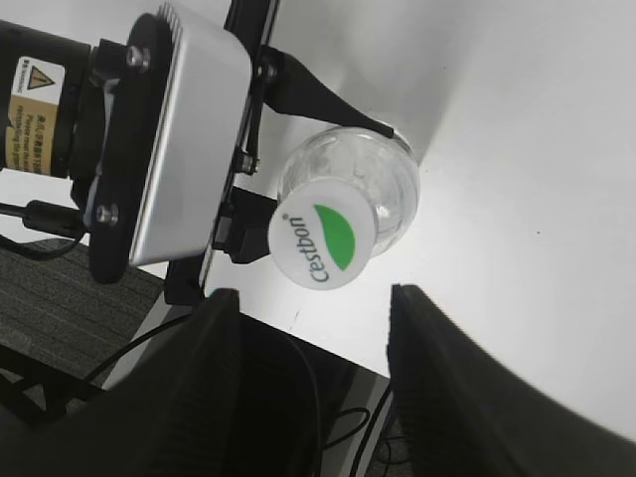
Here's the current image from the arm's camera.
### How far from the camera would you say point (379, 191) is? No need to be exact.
0.19 meters

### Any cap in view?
Yep

